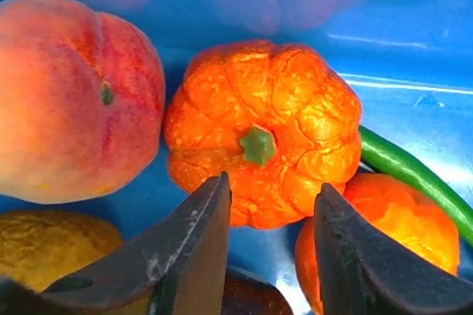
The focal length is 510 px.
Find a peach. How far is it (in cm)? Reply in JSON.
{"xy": [46, 87], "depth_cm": 15.5}
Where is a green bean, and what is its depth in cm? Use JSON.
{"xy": [390, 161], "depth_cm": 23.6}
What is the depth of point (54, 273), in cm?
19.4
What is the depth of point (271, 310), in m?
0.202
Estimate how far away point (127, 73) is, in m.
0.185
